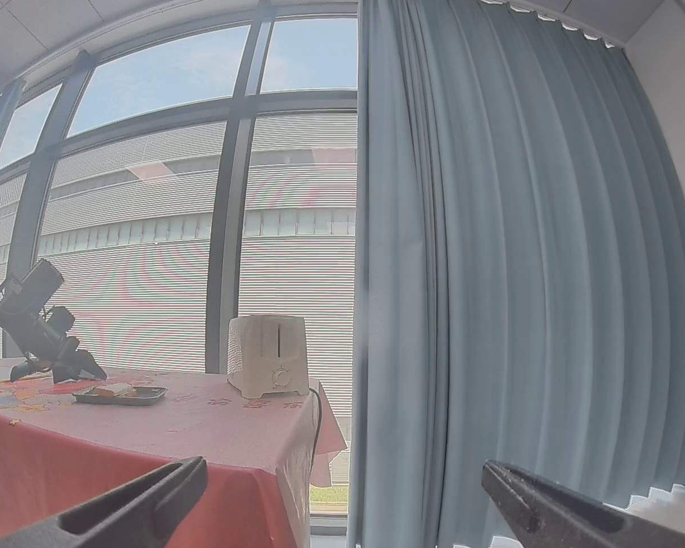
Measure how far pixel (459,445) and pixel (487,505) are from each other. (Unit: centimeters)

30.6 centimeters

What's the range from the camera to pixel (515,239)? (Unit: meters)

1.028 meters

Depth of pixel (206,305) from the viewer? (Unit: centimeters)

112.6 centimeters

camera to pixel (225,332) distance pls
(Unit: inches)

44.3 inches

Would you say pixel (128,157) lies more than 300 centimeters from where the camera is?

No

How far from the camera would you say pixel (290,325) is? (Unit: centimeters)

57.7 centimeters

